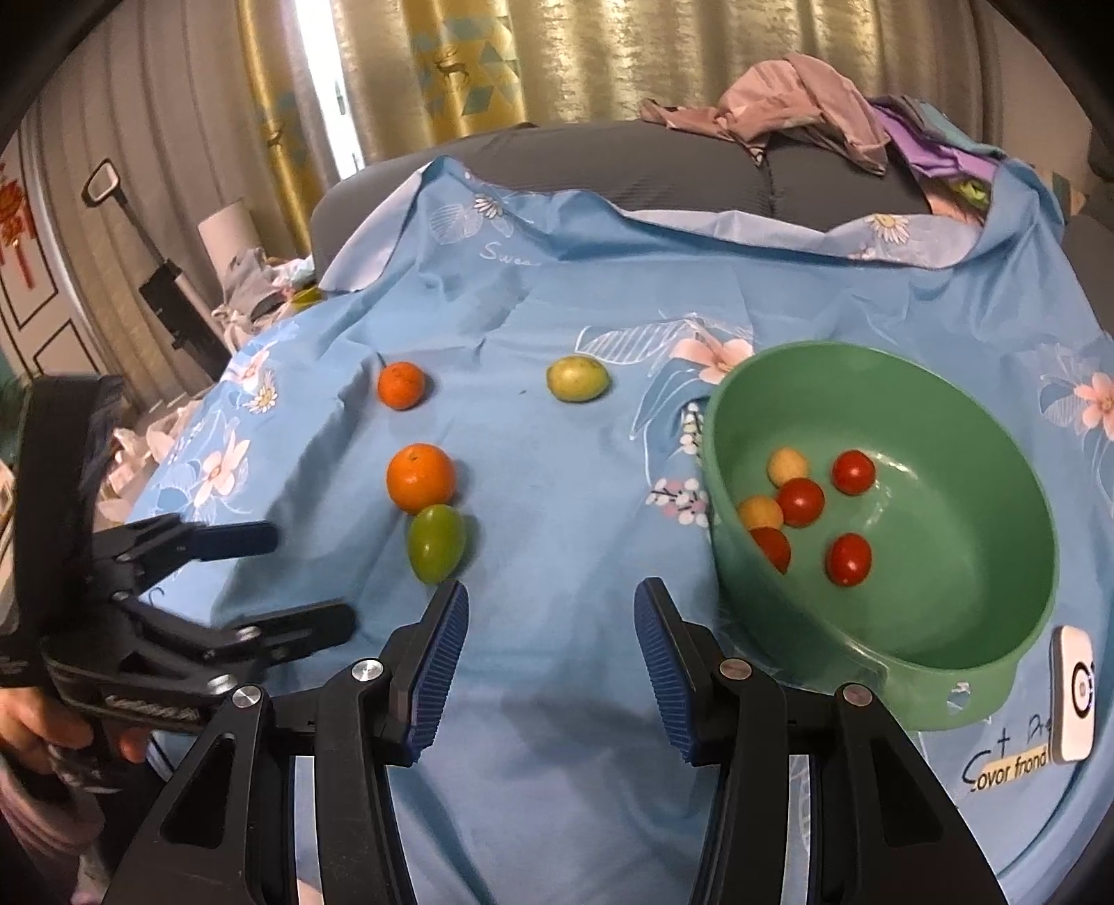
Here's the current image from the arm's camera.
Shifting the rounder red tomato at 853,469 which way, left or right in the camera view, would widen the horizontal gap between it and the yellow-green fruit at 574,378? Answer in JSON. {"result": "right"}
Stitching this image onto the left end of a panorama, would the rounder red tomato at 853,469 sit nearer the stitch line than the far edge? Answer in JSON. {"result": "yes"}
